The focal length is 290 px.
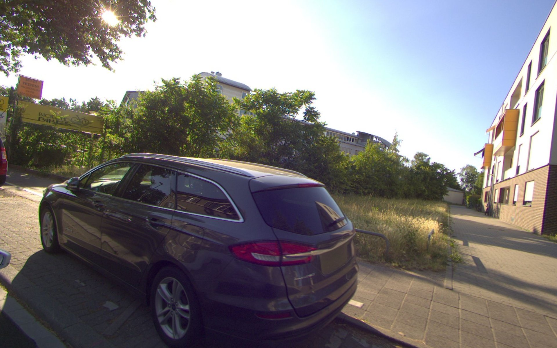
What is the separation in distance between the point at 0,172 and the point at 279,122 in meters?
17.6

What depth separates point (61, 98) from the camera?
58.0 meters

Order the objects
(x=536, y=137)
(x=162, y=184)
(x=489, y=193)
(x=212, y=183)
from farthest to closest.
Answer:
1. (x=489, y=193)
2. (x=536, y=137)
3. (x=162, y=184)
4. (x=212, y=183)

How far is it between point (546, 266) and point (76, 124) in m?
21.8

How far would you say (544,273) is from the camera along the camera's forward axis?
5943 mm

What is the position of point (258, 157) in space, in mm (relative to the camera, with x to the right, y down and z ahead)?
(-1666, -1915, 23013)

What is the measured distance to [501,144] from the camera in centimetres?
2456

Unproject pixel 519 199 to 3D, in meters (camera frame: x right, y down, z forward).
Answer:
(16.66, 1.20, 19.87)

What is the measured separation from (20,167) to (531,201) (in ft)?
91.4

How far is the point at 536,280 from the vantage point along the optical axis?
5.27 m

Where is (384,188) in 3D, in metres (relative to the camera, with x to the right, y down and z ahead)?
(14.48, 0.84, 39.72)

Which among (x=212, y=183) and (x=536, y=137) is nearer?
(x=212, y=183)

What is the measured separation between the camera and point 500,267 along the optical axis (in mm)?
5940

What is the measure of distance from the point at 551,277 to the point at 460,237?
15.9ft

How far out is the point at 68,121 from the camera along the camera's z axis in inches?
661

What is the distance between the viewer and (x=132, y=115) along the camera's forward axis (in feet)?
56.7

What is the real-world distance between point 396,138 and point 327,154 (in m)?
19.8

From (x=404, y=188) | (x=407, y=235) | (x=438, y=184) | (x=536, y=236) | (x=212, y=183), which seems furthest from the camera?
(x=438, y=184)

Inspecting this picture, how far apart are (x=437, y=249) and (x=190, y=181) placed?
619cm

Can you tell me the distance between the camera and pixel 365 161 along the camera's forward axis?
132ft

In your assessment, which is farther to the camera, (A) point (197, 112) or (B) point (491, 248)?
(A) point (197, 112)

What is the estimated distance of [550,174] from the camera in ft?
47.1

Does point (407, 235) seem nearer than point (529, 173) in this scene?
Yes
